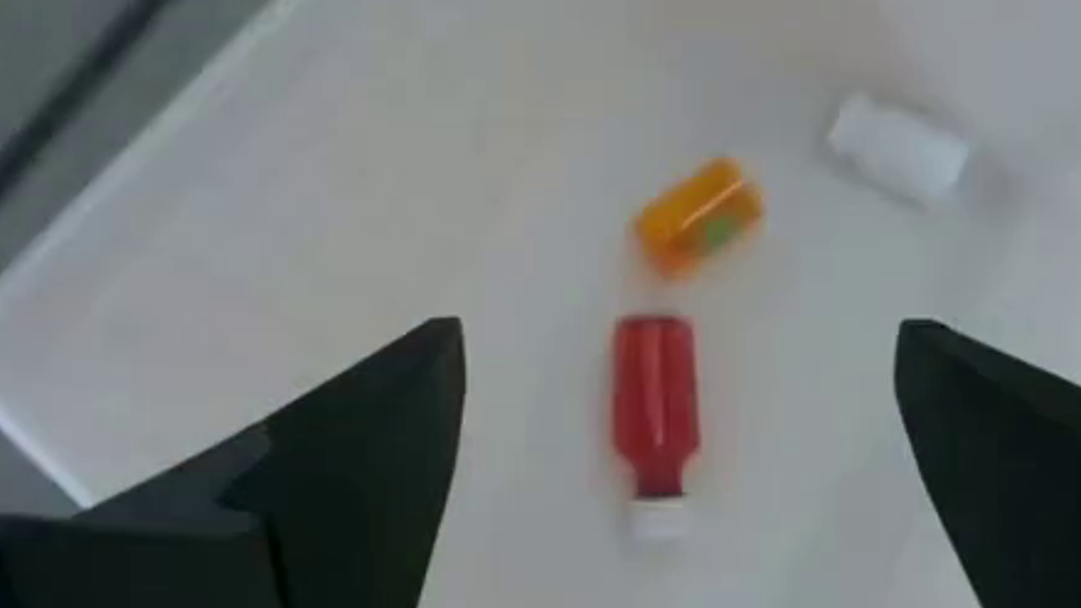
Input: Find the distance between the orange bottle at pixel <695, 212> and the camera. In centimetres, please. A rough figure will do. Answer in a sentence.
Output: In camera coordinates, the orange bottle at pixel <695, 212> has a depth of 43 centimetres.
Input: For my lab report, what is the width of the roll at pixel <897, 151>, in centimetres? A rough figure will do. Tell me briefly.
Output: The roll at pixel <897, 151> is approximately 5 centimetres in width.
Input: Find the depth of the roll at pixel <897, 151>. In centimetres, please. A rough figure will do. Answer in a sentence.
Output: From the lens, the roll at pixel <897, 151> is about 46 centimetres away.
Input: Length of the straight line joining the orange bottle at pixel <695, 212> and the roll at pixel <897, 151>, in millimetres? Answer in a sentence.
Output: Taking depth into account, the orange bottle at pixel <695, 212> and the roll at pixel <897, 151> are 130 millimetres apart.
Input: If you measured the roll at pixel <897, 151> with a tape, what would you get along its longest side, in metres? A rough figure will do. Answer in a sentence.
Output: Judging from the image, the roll at pixel <897, 151> is about 0.08 metres long.
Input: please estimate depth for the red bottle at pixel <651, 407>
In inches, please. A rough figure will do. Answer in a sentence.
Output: The camera is separated from the red bottle at pixel <651, 407> by 16 inches.
